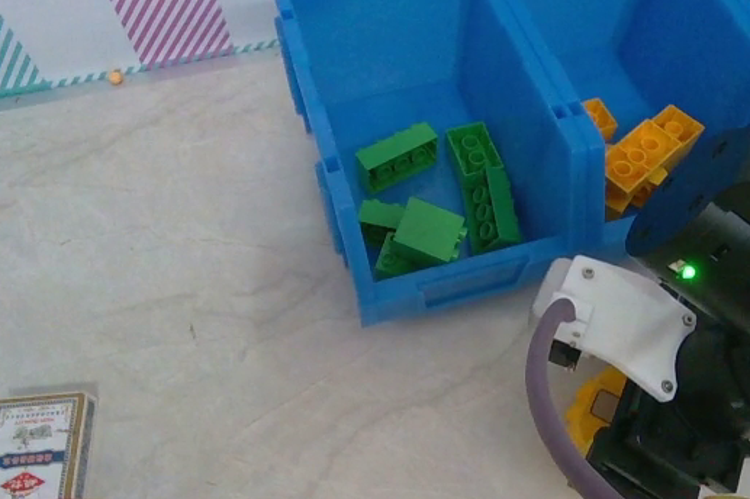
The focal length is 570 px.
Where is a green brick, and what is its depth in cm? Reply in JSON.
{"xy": [399, 157], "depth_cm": 43.6}
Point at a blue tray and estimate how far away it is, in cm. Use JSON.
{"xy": [393, 48], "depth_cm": 44.7}
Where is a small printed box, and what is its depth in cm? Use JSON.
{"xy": [38, 435], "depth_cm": 35.6}
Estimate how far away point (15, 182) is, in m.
0.466
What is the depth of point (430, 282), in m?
0.357
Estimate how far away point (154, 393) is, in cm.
38.6
